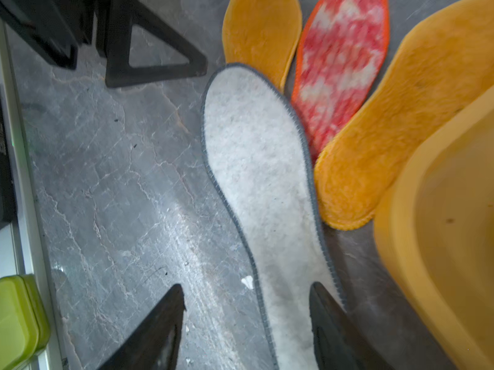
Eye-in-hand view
> Assuming the felt insole near <255, 150> stays put, should the orange-yellow insole near <261, 27> be carried down or up in the picture to reach it?
[A] up
[B] down
[B] down
> To get the red speckled insole near <344, 40> over to the orange-yellow insole near <261, 27>, would it have to go right or left in the image?
[A] right
[B] left
[B] left
> Relative to the photo, should the felt insole near <255, 150> be pushed down or up so it arrives at the red speckled insole near <344, 40>?
[A] down
[B] up
[B] up
> To reach the red speckled insole near <344, 40>, does the felt insole near <255, 150> need to go left or right, judging by the image?
[A] left
[B] right
[B] right
> With a forward move of 280 millimetres, do the fingertips end up beyond where they'd be level with the orange-yellow insole near <261, 27>?
[A] No
[B] Yes
[B] Yes
